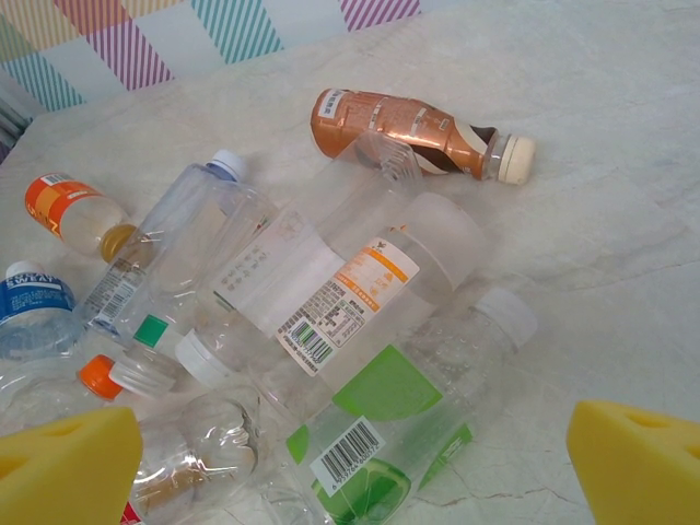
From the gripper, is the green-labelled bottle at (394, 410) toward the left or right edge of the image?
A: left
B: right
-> B
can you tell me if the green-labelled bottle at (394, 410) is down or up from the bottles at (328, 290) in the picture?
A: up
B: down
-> B
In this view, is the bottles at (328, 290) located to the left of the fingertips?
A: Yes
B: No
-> A
